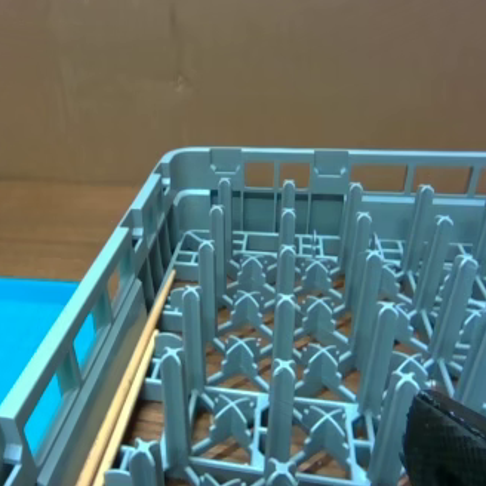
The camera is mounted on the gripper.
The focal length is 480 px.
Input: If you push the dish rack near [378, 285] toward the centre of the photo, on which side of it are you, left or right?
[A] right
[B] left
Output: [A]
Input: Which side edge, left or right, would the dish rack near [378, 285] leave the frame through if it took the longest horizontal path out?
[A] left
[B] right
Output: [A]
